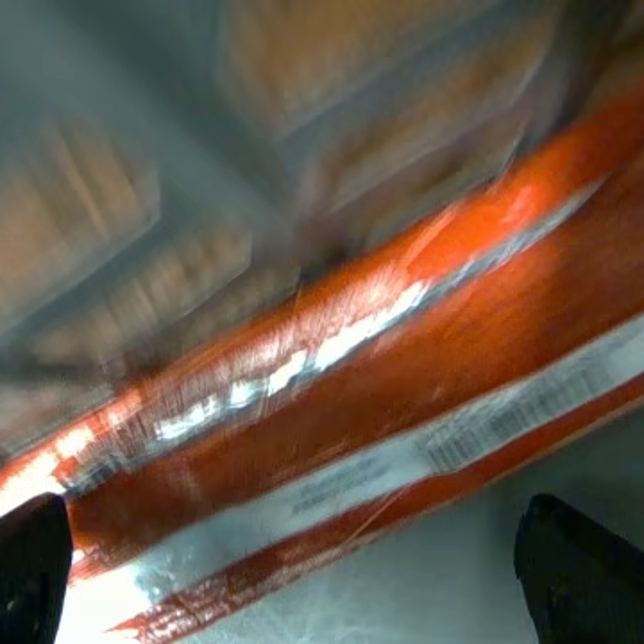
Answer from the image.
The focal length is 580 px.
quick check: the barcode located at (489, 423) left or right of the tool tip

right

